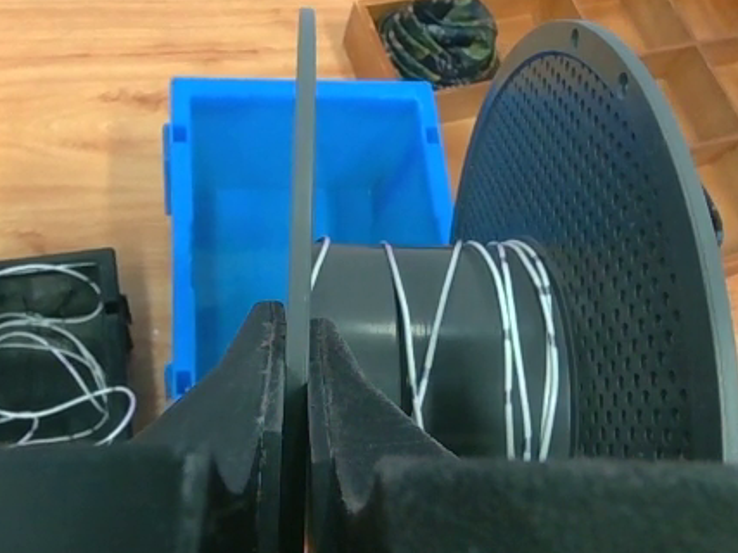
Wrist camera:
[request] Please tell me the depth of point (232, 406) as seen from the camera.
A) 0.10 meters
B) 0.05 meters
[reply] A) 0.10 meters
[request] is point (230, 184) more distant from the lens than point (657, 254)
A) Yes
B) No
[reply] A) Yes
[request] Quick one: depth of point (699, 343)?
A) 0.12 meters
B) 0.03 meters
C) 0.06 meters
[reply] A) 0.12 meters
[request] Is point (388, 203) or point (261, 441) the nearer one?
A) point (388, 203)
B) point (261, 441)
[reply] B) point (261, 441)
